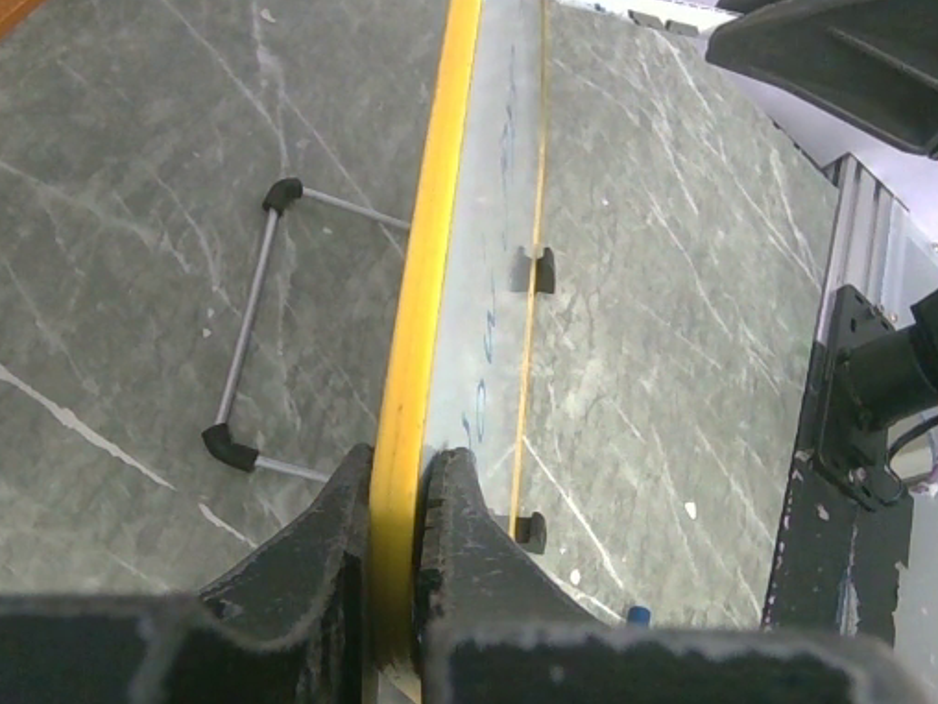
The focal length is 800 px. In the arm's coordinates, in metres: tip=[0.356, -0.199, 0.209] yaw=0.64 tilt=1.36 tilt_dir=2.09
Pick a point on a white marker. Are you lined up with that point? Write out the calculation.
White marker: pixel (665, 13)
Going straight down, the gripper lands at: (167, 608)
Offset right in the image ≈ 0.087 m
Offset up in the image ≈ 0.167 m
Image right, in the arm's axes = (cos(yaw), sin(yaw)) = (cos(0.64), sin(0.64)) = (0.802, 0.597)
Image up, in the arm's axes = (-sin(yaw), cos(yaw)) = (-0.597, 0.802)
Move = offset right * image right + offset up * image up = 0.087 * (0.802, 0.597) + 0.167 * (-0.597, 0.802) = (-0.030, 0.186) m
Target = tip + move = (0.356, -0.199) + (-0.030, 0.186) = (0.326, -0.013) m
Length of the move = sqrt((-0.030)^2 + 0.186^2) = 0.188 m
Lined up (within 0.02 m)? 0.188 >= 0.02, so no
